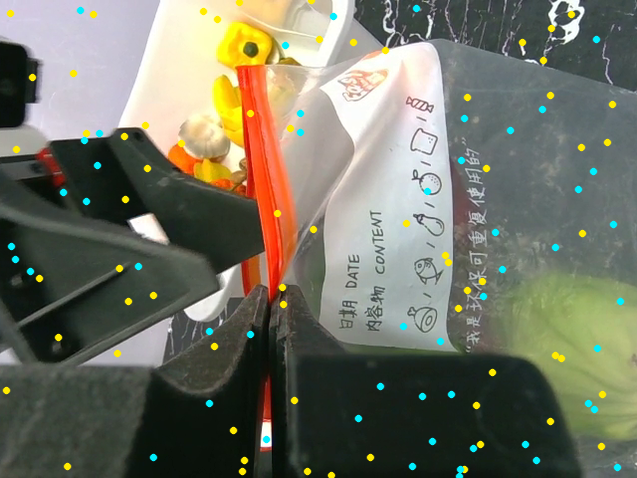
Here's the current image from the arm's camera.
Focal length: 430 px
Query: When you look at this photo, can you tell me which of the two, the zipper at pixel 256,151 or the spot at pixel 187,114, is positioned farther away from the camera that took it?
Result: spot at pixel 187,114
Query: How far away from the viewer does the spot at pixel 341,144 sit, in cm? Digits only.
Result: 16.4
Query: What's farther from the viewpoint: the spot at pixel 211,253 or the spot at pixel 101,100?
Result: spot at pixel 101,100
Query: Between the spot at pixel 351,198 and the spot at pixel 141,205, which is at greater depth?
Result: spot at pixel 141,205
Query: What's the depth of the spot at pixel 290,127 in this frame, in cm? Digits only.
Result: 16.4
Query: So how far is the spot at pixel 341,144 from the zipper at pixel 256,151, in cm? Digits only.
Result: 3.3
